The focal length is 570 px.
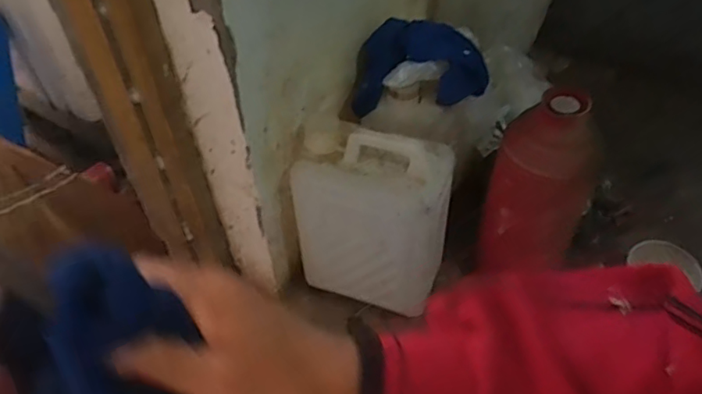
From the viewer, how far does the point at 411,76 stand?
91.7 centimetres

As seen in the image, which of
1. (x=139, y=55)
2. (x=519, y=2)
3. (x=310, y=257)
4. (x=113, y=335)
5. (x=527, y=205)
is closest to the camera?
(x=113, y=335)

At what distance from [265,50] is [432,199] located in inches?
11.95

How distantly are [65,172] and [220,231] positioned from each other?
0.31 m

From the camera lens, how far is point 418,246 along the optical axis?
850 mm

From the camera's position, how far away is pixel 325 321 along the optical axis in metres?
1.02

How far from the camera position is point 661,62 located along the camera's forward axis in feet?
4.04

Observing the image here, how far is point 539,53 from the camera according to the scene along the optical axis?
1554 mm

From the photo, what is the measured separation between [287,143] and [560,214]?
42.9 centimetres

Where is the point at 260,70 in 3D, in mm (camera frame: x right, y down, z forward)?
(-116, -162, 735)

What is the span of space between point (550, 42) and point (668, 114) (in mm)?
382

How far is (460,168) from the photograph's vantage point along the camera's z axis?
1093 millimetres

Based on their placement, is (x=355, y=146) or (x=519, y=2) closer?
(x=355, y=146)

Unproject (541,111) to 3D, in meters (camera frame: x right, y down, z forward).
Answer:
(0.279, -0.126, 0.823)

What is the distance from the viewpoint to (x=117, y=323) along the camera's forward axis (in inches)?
10.03

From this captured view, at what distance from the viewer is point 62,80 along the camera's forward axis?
112.8cm

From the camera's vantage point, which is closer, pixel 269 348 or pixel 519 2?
pixel 269 348

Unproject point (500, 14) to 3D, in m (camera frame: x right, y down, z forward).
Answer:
(0.300, -0.367, 1.134)

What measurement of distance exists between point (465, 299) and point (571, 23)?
1339 millimetres

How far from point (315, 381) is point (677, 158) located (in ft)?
4.19

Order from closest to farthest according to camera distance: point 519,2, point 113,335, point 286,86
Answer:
point 113,335 < point 286,86 < point 519,2

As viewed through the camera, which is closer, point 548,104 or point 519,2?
point 548,104

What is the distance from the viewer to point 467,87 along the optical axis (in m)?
0.93
